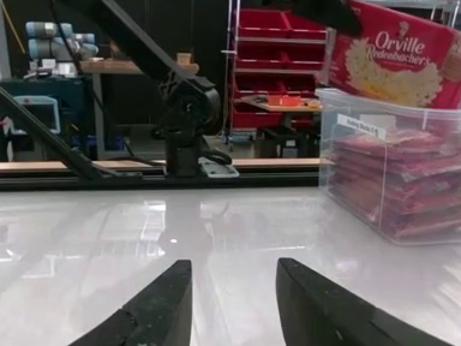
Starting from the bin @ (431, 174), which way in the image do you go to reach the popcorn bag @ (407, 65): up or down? up
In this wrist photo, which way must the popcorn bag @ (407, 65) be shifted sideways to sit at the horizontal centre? left
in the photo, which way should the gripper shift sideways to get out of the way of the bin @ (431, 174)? left
